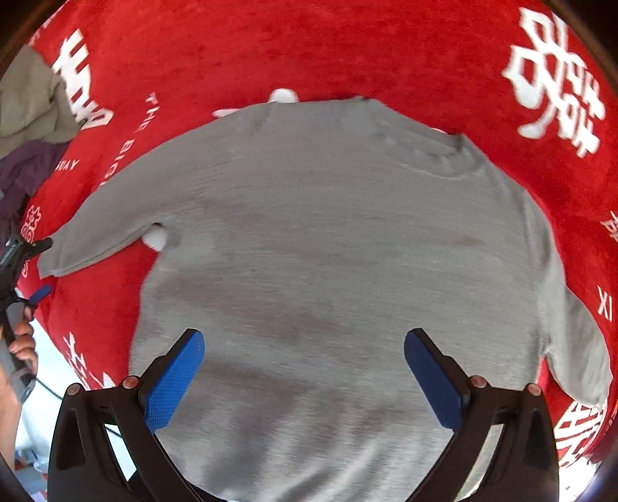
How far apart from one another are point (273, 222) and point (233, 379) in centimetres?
12.7

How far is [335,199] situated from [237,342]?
13.5 cm

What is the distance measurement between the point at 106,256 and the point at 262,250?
0.732 ft

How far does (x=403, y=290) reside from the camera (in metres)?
0.170

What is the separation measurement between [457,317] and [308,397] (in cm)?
13.8

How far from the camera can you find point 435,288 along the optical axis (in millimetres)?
172

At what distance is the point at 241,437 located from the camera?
151 millimetres

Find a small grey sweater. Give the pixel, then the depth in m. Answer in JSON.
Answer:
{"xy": [328, 247], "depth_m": 0.173}

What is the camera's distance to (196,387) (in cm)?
15.9

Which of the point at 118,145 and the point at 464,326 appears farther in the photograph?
the point at 118,145

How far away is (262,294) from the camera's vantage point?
0.167 m

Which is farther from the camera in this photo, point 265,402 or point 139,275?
point 139,275

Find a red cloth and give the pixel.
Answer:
(270, 50)

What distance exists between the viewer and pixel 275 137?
220 mm

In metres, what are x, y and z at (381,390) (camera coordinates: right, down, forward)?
(0.058, 0.098, 0.151)

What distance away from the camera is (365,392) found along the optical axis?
151 mm

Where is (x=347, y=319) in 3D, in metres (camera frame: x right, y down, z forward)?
(0.030, 0.042, 0.160)

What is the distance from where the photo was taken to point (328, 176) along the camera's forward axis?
0.194 meters

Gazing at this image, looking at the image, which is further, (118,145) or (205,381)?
(118,145)
